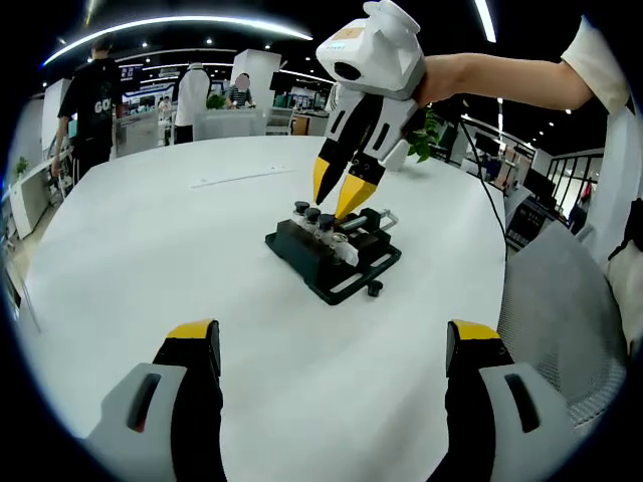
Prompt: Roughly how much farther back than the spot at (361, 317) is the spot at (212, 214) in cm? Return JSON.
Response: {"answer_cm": 11.5}

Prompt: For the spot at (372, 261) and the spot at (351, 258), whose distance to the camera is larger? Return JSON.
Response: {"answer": "spot at (372, 261)"}

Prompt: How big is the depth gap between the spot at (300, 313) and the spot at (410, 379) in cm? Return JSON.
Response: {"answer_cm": 5.0}

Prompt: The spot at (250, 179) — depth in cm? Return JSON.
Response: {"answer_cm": 47.4}

